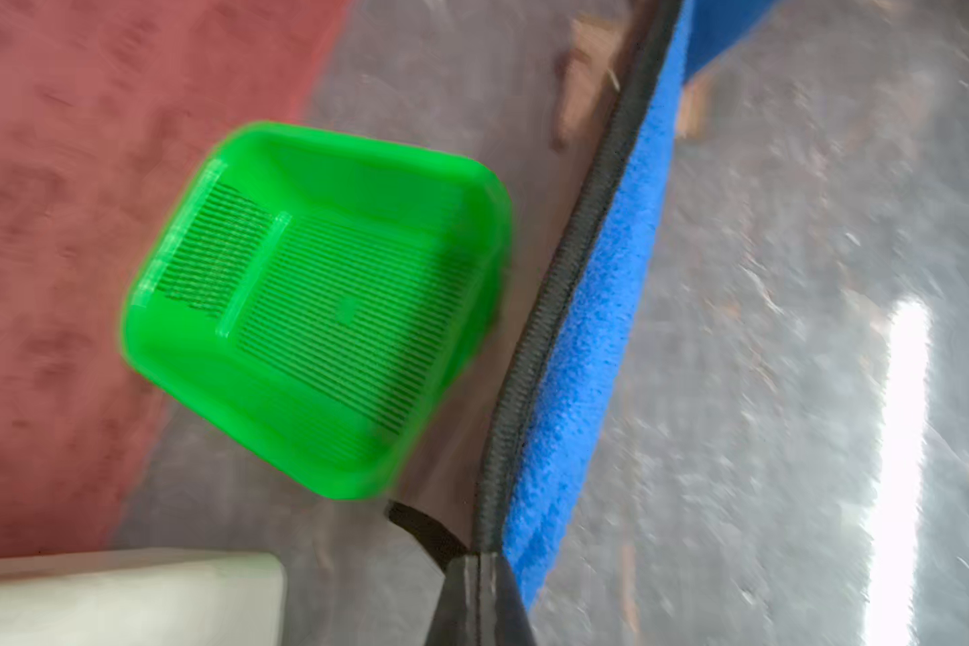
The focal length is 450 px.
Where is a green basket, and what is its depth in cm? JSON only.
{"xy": [311, 305], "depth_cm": 50.0}
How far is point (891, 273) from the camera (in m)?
0.322
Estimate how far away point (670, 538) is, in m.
0.316
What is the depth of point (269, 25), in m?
0.593
